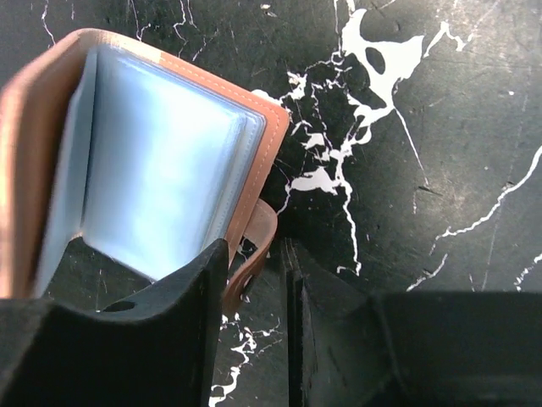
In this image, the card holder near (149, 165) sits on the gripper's left.
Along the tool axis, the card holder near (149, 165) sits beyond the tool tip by 2.3 centimeters.
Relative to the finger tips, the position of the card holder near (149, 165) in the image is higher.
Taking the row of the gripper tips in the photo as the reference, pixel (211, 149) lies above it.
